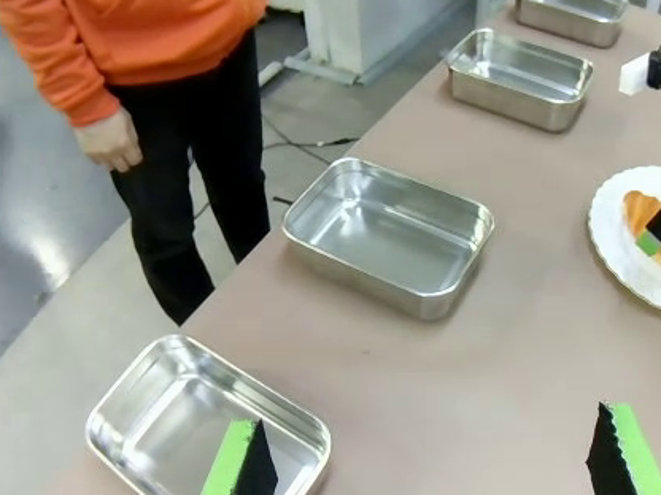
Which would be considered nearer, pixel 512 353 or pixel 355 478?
pixel 355 478

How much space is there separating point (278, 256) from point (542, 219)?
28.7 cm

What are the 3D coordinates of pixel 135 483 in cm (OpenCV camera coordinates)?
(-16.3, 18.9, 42.6)

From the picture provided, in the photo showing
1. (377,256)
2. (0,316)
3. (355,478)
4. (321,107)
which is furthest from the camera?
(321,107)

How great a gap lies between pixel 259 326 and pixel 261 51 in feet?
7.344

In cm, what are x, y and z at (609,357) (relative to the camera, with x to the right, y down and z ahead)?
(25.6, 10.1, 48.1)

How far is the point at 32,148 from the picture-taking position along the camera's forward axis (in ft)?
7.610

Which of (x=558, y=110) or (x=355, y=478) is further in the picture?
(x=558, y=110)

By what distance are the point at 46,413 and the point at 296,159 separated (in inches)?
47.32

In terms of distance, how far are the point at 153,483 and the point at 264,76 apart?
6.980 ft

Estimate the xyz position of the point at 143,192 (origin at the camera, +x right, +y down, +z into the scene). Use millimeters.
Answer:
(-354, -105, 1052)

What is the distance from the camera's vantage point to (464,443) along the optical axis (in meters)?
0.447

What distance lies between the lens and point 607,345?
489 millimetres

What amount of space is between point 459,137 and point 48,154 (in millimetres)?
2109

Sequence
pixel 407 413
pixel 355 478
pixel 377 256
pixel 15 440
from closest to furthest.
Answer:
pixel 355 478 < pixel 407 413 < pixel 377 256 < pixel 15 440

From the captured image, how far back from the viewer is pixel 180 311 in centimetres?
141.0

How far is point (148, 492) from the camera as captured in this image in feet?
1.393

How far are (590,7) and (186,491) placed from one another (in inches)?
37.60

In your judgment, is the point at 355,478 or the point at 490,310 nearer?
the point at 355,478

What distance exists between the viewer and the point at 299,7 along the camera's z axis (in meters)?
2.516

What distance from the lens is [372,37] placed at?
222.8 cm

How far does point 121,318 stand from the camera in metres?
1.694

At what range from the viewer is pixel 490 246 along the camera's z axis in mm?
581
